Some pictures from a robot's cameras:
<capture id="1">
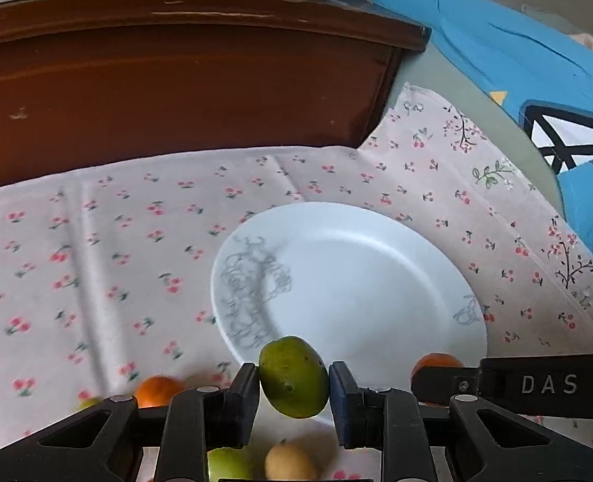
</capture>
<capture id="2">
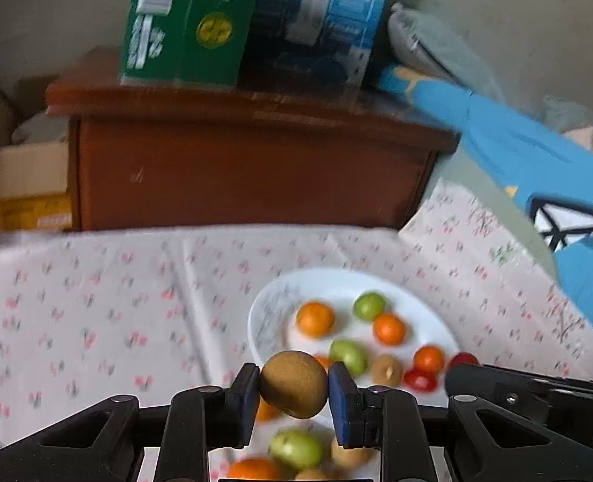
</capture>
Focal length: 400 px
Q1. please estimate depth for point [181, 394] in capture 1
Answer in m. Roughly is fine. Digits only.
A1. 0.09

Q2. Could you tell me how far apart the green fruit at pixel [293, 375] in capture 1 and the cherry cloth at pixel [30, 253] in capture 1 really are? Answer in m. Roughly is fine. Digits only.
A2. 0.24

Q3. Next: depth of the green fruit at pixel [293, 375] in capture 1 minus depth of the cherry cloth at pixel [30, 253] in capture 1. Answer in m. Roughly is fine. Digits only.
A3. -0.12

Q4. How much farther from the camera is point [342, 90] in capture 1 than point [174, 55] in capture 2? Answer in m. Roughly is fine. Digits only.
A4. 0.08

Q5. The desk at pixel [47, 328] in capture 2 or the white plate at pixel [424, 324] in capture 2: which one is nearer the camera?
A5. desk

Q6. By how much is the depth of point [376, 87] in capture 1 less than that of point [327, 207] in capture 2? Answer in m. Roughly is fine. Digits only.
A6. 0.08

